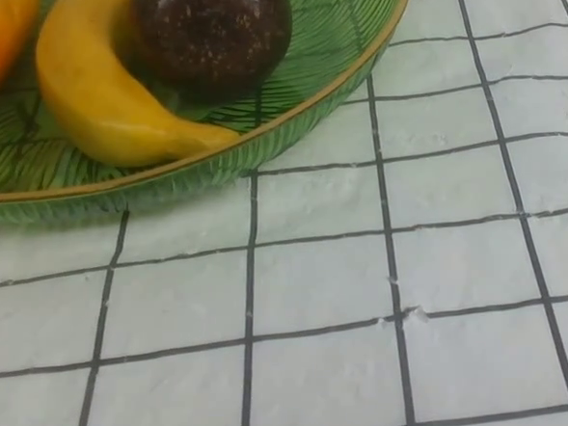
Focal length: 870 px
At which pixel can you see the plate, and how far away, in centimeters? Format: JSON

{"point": [356, 21], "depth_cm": 39}

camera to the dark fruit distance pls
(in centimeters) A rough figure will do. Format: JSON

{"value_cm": 34}

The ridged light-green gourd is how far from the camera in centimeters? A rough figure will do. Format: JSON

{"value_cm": null}

